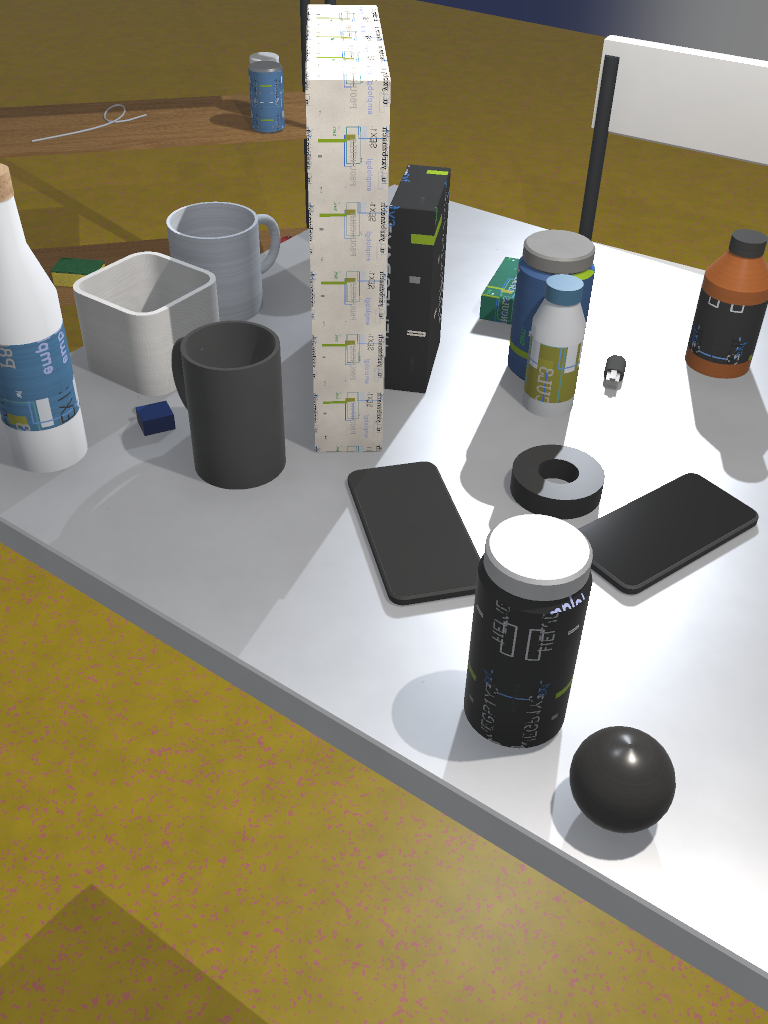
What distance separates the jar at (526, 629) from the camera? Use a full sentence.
From the look of it, the jar at (526, 629) is 21.2 inches from the camera.
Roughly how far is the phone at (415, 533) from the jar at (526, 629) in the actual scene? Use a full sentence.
The distance of the phone at (415, 533) from the jar at (526, 629) is about 8.6 inches.
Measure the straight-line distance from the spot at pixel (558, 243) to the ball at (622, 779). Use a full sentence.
A straight line from the spot at pixel (558, 243) to the ball at (622, 779) would be 19.5 inches long.
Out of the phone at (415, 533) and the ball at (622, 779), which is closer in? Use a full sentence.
Between the phone at (415, 533) and the ball at (622, 779), the one that comes first in depth is the ball.
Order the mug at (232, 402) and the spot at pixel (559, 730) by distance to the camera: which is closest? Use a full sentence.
Of the mug at (232, 402) and the spot at pixel (559, 730), nearest the camera position is the spot at pixel (559, 730).
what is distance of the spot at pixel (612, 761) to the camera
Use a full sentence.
In this image, the depth of the spot at pixel (612, 761) is roughly 21.1 inches.
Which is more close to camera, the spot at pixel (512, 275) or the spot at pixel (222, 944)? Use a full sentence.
Of the spot at pixel (512, 275) and the spot at pixel (222, 944), nearest the camera position is the spot at pixel (512, 275).
